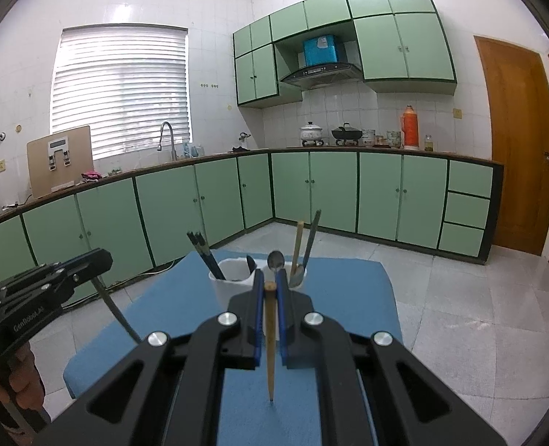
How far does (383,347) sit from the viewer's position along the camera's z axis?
6.1cm

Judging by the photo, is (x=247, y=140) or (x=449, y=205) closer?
(x=449, y=205)

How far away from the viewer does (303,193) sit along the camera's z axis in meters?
2.140

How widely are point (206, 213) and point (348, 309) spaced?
5.135 ft

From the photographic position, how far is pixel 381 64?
1.317 metres

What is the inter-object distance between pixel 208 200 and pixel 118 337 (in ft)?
5.006

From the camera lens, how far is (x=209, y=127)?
7.393ft

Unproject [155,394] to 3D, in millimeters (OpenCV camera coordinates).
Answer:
(-35, 52, 45)

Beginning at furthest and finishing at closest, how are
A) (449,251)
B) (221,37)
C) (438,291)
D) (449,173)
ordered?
(221,37), (449,251), (449,173), (438,291)

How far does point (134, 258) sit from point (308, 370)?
153.1 centimetres

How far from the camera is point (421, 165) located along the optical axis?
1.344 metres

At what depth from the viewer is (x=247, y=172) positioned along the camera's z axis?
2.089m

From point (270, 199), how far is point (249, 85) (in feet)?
4.499

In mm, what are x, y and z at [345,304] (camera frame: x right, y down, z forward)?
(148, 170, 431)

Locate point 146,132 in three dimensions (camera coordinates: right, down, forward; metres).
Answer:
(-1.202, -0.852, 1.735)

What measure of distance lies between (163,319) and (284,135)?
2669 millimetres

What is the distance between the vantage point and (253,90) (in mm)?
2229

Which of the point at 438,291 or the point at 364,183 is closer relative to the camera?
the point at 438,291

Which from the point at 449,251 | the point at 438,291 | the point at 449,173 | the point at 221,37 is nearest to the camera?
the point at 438,291

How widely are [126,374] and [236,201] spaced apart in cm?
203.2

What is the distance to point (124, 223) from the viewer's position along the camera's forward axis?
1.294 metres

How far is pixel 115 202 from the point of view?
1217mm

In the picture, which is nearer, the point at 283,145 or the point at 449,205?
the point at 449,205
